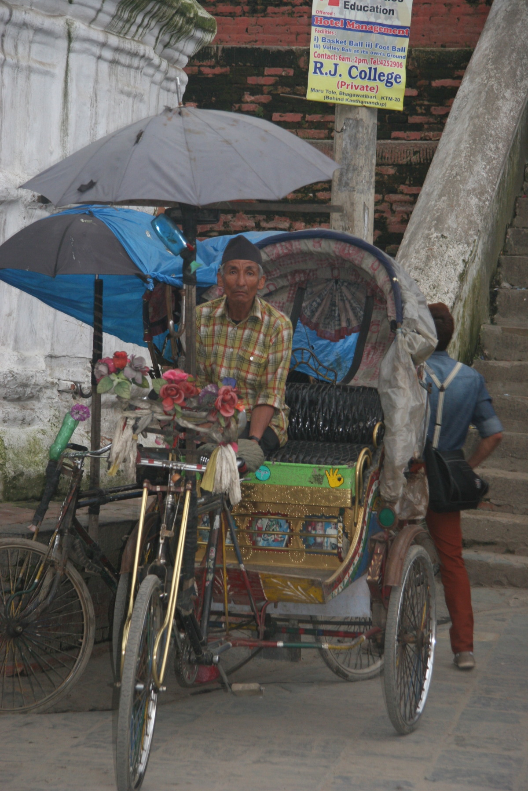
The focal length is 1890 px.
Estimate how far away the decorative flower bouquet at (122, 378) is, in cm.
763.3
